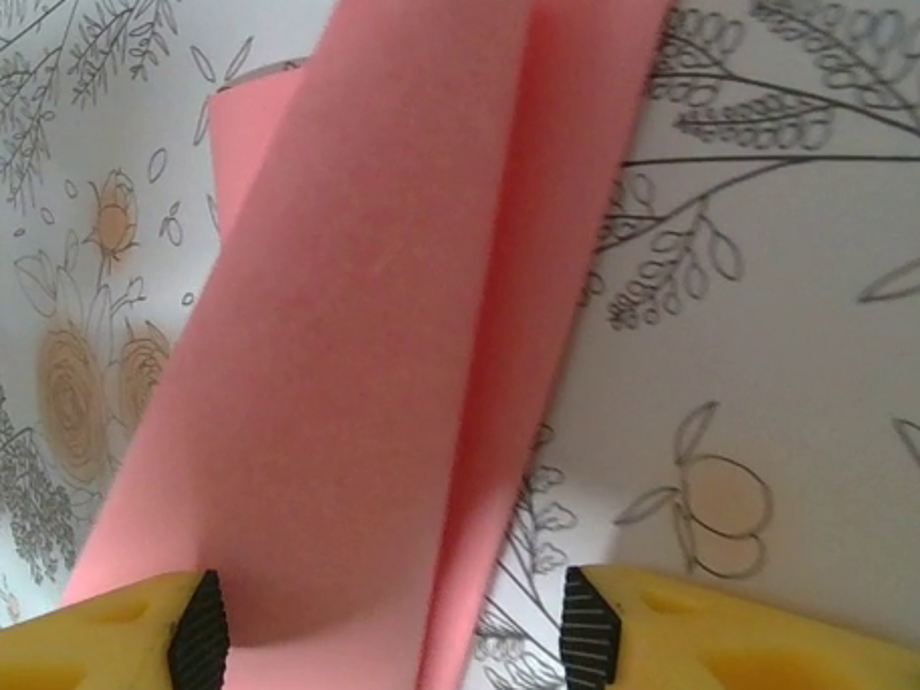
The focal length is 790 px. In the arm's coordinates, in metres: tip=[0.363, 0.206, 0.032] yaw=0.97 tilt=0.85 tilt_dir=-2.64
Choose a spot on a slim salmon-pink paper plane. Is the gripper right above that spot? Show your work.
Slim salmon-pink paper plane: at (327, 454)
Going straight down, the gripper lands at: (482, 562)
Offset right in the picture ≈ -0.011 m
Offset up in the picture ≈ 0.016 m
Picture right, in the arm's axes = (cos(yaw), sin(yaw)) = (cos(0.97), sin(0.97)) = (0.565, 0.825)
Picture up, in the arm's axes = (-sin(yaw), cos(yaw)) = (-0.825, 0.565)
Move = offset right × picture right + offset up × picture up = -0.011 × (0.565, 0.825) + 0.016 × (-0.825, 0.565) = (-0.019, 0.000) m
Goal = tip + move = (0.363, 0.206) + (-0.019, 0.000) = (0.344, 0.206) m
Length of the move = √((-0.019)² + 0.000²) = 0.019 m
Lined up (within 0.02 m)? 0.019 < 0.02, so yes
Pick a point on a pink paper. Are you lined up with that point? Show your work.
Pink paper: at (596, 21)
Going straight down, the gripper lands at: (482, 562)
Offset right in the picture ≈ 0.017 m
Offset up in the picture ≈ 0.067 m
Picture right, in the arm's axes = (cos(yaw), sin(yaw)) = (cos(0.97), sin(0.97)) = (0.565, 0.825)
Picture up, in the arm's axes = (-sin(yaw), cos(yaw)) = (-0.825, 0.565)
Move = offset right × picture right + offset up × picture up = 0.017 × (0.565, 0.825) + 0.067 × (-0.825, 0.565) = (-0.046, 0.052) m
Goal = tip + move = (0.363, 0.206) + (-0.046, 0.052) = (0.317, 0.258) m
Length of the move = √((-0.046)² + 0.052²) = 0.069 m
Lined up (within 0.02 m)? 0.069 ≥ 0.02, so no
